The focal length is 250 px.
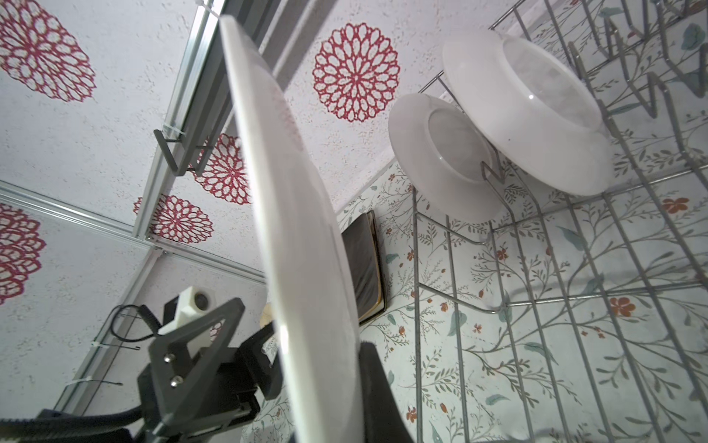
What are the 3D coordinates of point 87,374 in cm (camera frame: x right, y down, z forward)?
(-59.8, 33.6, 55.8)

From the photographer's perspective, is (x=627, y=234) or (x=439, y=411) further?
(x=439, y=411)

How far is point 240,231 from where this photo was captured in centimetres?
79.0

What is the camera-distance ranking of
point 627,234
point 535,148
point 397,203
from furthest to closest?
point 397,203 → point 627,234 → point 535,148

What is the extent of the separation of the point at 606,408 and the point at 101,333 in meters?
0.92

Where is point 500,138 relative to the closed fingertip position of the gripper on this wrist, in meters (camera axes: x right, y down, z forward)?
(0.116, -0.106, 0.097)

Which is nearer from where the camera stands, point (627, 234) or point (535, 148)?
point (535, 148)

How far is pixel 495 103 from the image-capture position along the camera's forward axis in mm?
196

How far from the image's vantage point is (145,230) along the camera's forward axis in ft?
2.37

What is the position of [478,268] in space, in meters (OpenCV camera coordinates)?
(0.162, 0.063, 0.318)

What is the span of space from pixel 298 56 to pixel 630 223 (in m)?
0.51

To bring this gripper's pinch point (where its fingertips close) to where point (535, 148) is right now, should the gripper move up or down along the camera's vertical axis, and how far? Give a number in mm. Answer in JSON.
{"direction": "up", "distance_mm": 99}

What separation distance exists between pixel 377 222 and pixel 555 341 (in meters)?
0.34

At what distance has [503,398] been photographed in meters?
0.24

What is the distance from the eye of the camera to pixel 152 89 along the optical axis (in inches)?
18.97

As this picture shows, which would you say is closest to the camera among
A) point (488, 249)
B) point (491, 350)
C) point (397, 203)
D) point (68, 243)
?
point (491, 350)

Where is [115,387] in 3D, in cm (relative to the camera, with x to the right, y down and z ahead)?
(-56.0, 38.1, 58.4)

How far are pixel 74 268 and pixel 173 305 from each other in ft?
2.12

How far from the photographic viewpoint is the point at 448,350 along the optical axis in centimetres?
30.7

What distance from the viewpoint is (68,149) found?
56.3cm

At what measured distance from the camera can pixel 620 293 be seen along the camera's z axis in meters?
0.21

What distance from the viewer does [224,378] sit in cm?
24.0

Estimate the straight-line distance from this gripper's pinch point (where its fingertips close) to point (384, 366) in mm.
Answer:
323

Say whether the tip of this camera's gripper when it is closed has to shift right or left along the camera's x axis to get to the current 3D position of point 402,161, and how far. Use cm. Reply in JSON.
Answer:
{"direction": "right", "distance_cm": 5.4}

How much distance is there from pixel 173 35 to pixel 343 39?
11.50 inches

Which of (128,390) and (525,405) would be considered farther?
(128,390)

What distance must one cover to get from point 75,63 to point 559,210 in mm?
784
